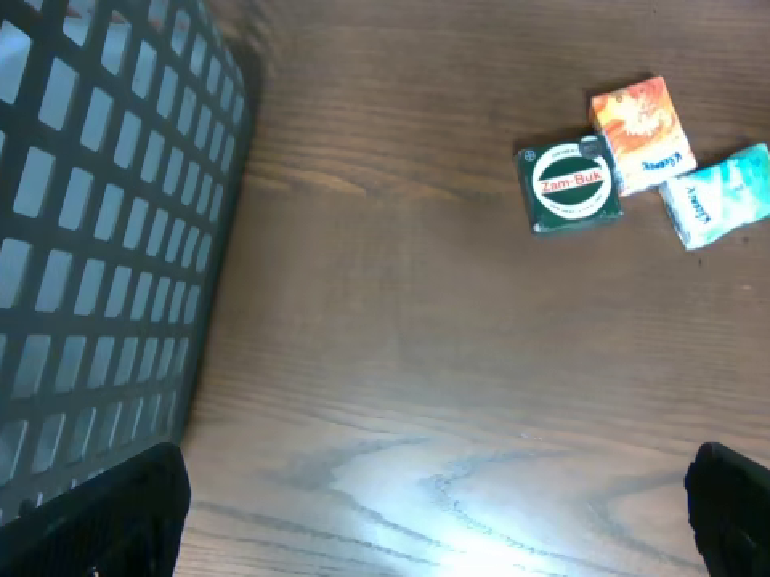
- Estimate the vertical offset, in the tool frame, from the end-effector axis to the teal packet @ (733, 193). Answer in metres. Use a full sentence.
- The gripper's vertical error to the teal packet @ (733, 193), expressed in its own frame, is 0.024m down.
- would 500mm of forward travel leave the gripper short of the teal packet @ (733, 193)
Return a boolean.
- false
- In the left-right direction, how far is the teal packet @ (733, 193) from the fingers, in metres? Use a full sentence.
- Seen from the wrist camera, the teal packet @ (733, 193) is offset from the fingertips by 0.206m right.
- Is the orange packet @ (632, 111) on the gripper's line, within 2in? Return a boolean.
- false
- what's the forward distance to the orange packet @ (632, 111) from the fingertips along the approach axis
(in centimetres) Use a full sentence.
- Ignoring sideways offset, the orange packet @ (632, 111) is ahead of the fingertips along the gripper's pointing direction by 32.0cm.
